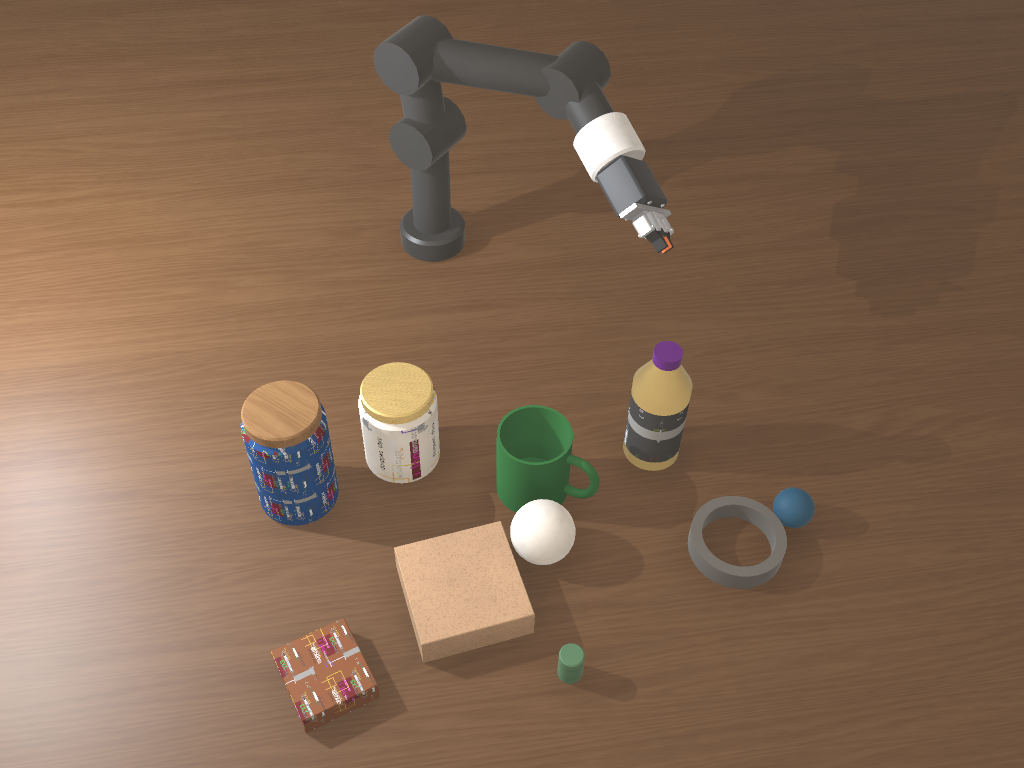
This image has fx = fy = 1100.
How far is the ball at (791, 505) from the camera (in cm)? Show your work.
True size ≈ 4.2 cm
Endpoints: (779, 493), (808, 522)
Apparent size = √((808 − 779)² + (522 − 493)²) = 41 px
Distance from the camera = focal length × true size ÷ apparent size = 1100 × 4.2 ÷ 41 = 112.7 cm
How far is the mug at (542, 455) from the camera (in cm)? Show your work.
True size ≈ 10.1 cm
Endpoints: (533, 405), (550, 499)
Apparent size = √((550 − 533)² + (499 − 405)²) = 96 px
Distance from the camera = focal length × true size ÷ apparent size = 1100 × 10.1 ÷ 96 = 115.7 cm
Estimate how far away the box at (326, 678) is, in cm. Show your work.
True size ≈ 8.4 cm
Endpoints: (306, 635), (344, 714)
Apparent size = √((344 − 306)² + (714 − 635)²) = 88 px
Distance from the camera = focal length × true size ÷ apparent size = 1100 × 8.4 ÷ 88 = 105.0 cm
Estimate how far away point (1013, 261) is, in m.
1.453
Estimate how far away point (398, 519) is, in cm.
116.9
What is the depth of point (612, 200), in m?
1.225
